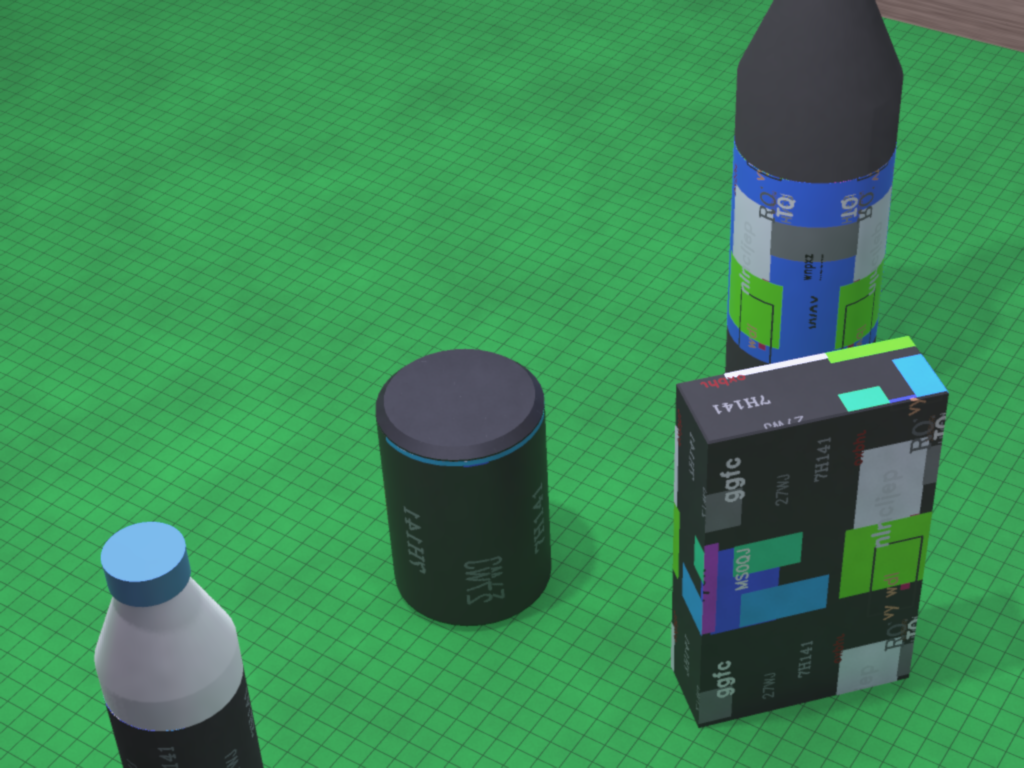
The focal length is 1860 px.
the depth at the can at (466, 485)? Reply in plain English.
The estimated depth of the can at (466, 485) from the camera is 79.0 centimetres.
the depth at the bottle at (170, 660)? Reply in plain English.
The estimated depth of the bottle at (170, 660) from the camera is 67.0 centimetres.
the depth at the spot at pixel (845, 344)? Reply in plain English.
The estimated depth of the spot at pixel (845, 344) from the camera is 91.5 centimetres.
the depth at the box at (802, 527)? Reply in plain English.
The estimated depth of the box at (802, 527) from the camera is 73.7 centimetres.
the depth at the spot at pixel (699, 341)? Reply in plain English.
The estimated depth of the spot at pixel (699, 341) from the camera is 100.5 centimetres.
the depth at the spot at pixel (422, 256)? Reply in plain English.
The estimated depth of the spot at pixel (422, 256) from the camera is 107.7 centimetres.
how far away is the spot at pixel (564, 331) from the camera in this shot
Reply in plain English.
In camera coordinates, the spot at pixel (564, 331) has a depth of 101.7 centimetres.
